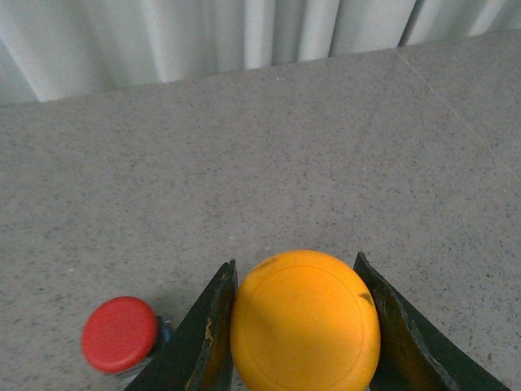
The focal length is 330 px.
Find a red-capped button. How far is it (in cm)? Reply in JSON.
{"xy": [120, 331], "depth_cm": 16.2}
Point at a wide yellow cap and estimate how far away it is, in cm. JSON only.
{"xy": [304, 334], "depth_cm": 7.5}
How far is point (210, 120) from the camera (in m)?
0.37
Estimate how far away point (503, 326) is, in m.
0.25
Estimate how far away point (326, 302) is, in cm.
7.7
